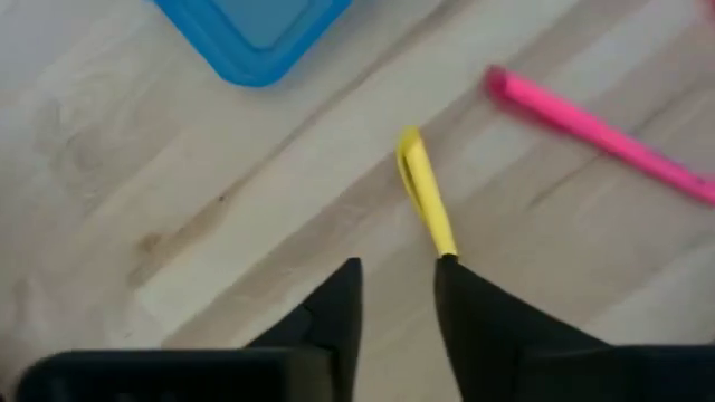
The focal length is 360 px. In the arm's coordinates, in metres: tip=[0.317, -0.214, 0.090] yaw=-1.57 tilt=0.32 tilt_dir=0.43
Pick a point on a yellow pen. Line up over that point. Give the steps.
Yellow pen: pixel (426, 201)
Where the gripper would land: (401, 230)
Gap right in the image ~ 0.013 m
Gap up in the image ~ 0.016 m
Image right, in the arm's axes = (cos(yaw), sin(yaw)) = (cos(-1.57), sin(-1.57)) = (0.001, -1.000)
Image up, in the arm's axes = (-sin(yaw), cos(yaw)) = (1.000, 0.001)
Move = gap right * image right + gap up * image up = 0.013 * (0.001, -1.000) + 0.016 * (1.000, 0.001) = (0.016, -0.013) m
New position = tip + move = (0.317, -0.214) + (0.016, -0.013) = (0.333, -0.227) m
Distance to move = sqrt(0.016**2 + (-0.013)**2) = 0.021 m
Already lined up (within 0.02 m)? 0.021 >= 0.02, so no
